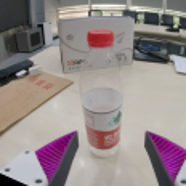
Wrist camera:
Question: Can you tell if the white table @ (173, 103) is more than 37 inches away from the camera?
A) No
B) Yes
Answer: A

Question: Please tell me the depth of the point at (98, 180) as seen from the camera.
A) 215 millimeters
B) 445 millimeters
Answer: A

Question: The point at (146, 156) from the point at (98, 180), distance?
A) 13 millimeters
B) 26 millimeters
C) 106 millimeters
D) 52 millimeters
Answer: C

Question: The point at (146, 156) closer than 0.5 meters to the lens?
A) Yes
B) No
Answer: A

